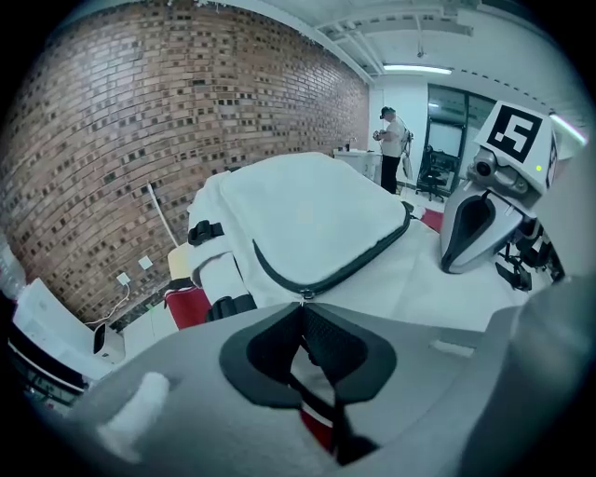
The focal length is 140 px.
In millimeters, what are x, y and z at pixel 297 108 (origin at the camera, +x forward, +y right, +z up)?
(1257, -31, 1409)

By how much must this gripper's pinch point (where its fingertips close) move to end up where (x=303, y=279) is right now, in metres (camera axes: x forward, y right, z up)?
(0.027, -0.005, 0.008)

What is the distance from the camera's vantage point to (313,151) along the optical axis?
5.604 ft

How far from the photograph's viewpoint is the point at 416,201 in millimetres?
2236

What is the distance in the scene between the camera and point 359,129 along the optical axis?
243.7cm

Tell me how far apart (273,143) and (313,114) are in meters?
0.770

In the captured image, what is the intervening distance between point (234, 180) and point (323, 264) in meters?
0.211

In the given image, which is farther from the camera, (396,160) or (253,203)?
(396,160)

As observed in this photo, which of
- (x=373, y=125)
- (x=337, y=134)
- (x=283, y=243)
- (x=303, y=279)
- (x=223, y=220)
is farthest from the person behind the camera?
(x=373, y=125)

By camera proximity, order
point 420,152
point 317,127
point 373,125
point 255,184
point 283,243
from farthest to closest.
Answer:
point 373,125, point 420,152, point 317,127, point 255,184, point 283,243

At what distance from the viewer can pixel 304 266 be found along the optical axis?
145mm

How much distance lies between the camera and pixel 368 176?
90.93 inches

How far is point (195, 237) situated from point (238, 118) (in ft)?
4.135

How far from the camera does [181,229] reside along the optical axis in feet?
2.969

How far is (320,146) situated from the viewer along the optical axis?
178.6 centimetres

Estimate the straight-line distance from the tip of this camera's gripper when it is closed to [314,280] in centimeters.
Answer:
2.7

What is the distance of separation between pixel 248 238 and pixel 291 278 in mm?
79

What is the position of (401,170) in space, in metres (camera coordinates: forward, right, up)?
(2.733, 2.402, 1.503)

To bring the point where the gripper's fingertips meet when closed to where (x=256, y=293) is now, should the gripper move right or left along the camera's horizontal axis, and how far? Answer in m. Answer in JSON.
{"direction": "left", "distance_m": 0.053}

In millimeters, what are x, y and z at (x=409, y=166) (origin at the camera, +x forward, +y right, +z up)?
(1721, 1682, 1053)

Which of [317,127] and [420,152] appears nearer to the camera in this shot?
[317,127]

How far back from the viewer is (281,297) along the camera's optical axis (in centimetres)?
13.8

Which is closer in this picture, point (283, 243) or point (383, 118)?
point (283, 243)

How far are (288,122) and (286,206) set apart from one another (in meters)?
1.571

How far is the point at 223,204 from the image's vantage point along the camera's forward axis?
0.205 metres

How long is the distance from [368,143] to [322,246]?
13.101 feet
